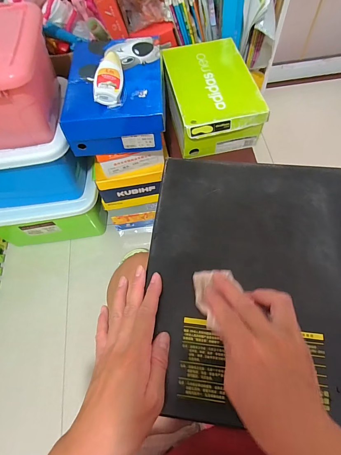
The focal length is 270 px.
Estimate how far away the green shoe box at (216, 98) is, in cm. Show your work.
Endpoints: (207, 41), (229, 152)
True span ≈ 28.6 cm
Span in the image = √((229 - 207)² + (152 - 41)²) = 113 px
Depth = focal length · true span / span in the image = 270 · 28.6 / 113 = 68.3 cm
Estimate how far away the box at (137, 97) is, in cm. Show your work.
Endpoints: (111, 40), (111, 154)
True span ≈ 26.2 cm
Span in the image = 154 - 40 = 114 px
Depth = focal length · true span / span in the image = 270 · 26.2 / 114 = 62.1 cm
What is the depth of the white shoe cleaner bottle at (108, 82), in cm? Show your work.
Endpoints: (114, 51), (104, 105)
True span ≈ 11.6 cm
Span in the image = √((114 - 104)² + (105 - 51)²) = 55 px
Depth = focal length · true span / span in the image = 270 · 11.6 / 55 = 56.9 cm
